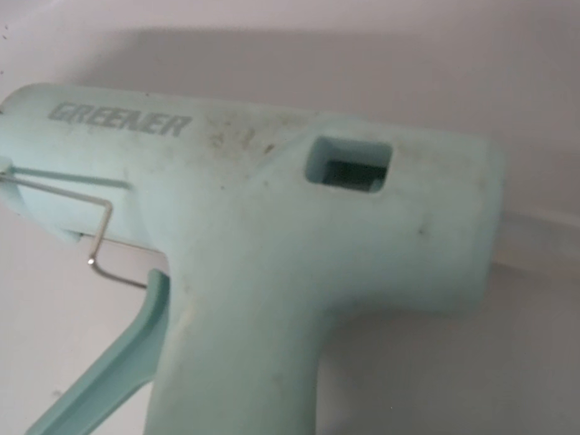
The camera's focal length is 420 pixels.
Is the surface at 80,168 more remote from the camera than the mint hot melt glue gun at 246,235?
Yes
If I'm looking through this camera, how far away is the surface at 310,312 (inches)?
3.2 inches
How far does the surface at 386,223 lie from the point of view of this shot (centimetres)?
7.9 centimetres
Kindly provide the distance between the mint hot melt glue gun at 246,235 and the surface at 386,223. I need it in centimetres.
2.8 centimetres
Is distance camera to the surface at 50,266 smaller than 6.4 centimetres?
No
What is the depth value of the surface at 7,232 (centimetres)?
16.3 centimetres
